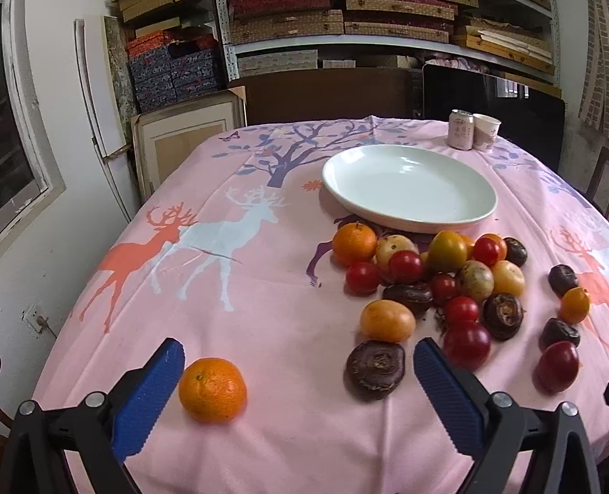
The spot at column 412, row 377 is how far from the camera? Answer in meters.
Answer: Approx. 0.180 meters
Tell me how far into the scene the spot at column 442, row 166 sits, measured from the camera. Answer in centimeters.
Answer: Approx. 43.0 centimeters
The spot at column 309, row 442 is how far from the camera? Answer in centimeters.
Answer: Approx. 14.6 centimeters
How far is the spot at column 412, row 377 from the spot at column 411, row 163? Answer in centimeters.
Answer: Approx. 38.6 centimeters
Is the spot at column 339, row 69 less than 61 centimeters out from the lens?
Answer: No
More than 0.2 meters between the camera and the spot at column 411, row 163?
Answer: Yes
